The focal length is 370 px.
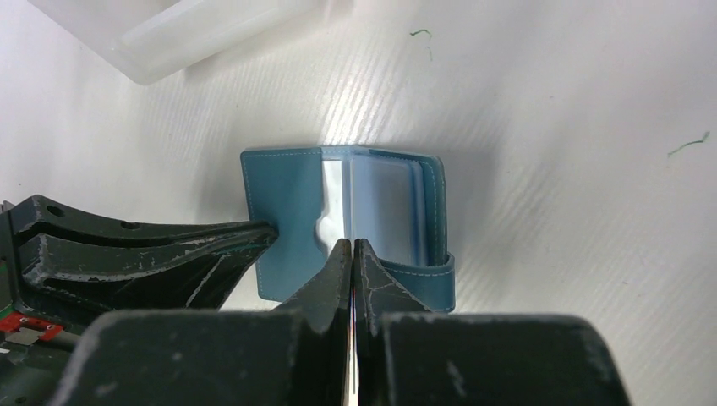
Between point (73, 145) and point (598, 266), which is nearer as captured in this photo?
point (598, 266)

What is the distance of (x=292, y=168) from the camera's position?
228 mm

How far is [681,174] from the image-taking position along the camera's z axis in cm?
16.9

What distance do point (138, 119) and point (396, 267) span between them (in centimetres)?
21.5

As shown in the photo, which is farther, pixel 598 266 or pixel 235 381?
pixel 598 266

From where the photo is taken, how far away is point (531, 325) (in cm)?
3.3

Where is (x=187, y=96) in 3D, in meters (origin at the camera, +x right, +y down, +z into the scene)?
(-0.113, -0.073, 0.244)

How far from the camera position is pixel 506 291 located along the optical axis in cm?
20.7

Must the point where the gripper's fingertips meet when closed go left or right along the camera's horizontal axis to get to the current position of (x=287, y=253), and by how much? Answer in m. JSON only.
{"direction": "left", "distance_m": 0.045}

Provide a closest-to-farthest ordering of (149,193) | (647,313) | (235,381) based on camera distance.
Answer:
1. (235,381)
2. (647,313)
3. (149,193)

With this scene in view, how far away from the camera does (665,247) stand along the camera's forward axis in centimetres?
17.8

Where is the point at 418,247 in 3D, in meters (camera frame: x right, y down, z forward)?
(0.033, 0.023, 0.195)

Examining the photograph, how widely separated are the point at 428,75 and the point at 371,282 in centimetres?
13.6

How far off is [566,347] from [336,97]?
19.7 cm

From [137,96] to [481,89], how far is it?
0.231 metres

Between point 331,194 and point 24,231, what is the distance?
14.3cm

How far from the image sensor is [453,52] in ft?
0.613

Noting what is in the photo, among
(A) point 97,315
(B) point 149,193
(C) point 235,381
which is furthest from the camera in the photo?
(B) point 149,193

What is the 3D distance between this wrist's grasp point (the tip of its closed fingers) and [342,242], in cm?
1.2

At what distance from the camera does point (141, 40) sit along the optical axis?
194 mm

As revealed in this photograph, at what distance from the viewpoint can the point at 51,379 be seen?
6.29 inches

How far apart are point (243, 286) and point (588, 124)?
9.35 inches

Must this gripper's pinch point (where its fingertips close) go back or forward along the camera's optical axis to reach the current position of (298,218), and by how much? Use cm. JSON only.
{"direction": "forward", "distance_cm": 8.5}

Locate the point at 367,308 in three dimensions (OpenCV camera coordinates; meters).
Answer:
(0.002, 0.022, 0.079)

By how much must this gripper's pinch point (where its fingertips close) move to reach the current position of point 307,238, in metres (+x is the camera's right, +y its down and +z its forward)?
(-0.030, 0.005, 0.086)

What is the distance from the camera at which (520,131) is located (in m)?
0.186

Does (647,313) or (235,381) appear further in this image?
(647,313)
